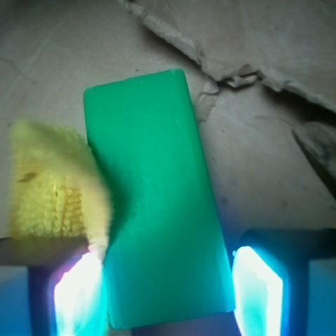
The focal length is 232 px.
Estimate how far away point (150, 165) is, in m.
0.064
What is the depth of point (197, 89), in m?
0.078
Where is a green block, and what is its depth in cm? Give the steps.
Position in the image: (155, 203)
Edge pixels: (134, 78), (174, 321)
Apparent size = √((174 − 134)² + (321 − 78)²) = 246 px
Physical size ≈ 6.8 cm
Distance from the camera = focal length × physical size ÷ apparent size = 232 × 6.8 ÷ 246 = 6.4 cm
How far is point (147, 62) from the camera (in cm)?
8.2
